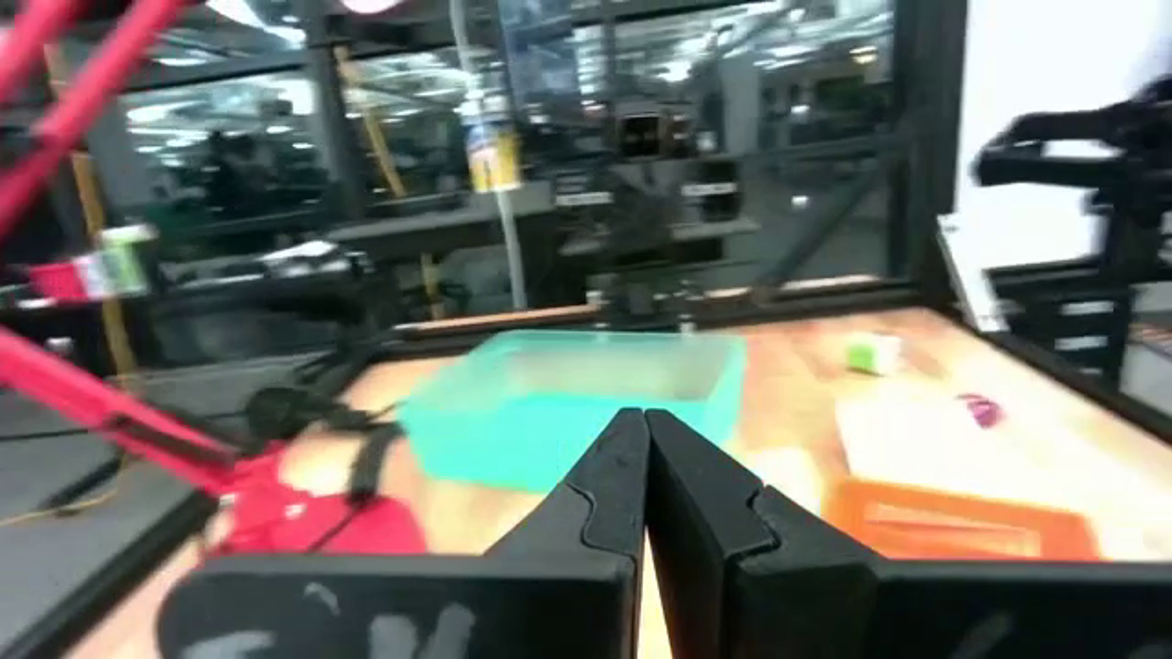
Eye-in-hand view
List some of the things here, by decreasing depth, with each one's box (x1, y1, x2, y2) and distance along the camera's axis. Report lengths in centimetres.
1. green and white block: [101, 225, 156, 295], 192.5 cm
2. turquoise plastic bin: [399, 331, 747, 492], 59.2 cm
3. green and white block: [846, 333, 901, 375], 56.2 cm
4. purple object: [958, 394, 1004, 428], 46.8 cm
5. white cutting board: [835, 386, 1062, 505], 41.6 cm
6. orange plastic tray: [824, 478, 1101, 562], 31.0 cm

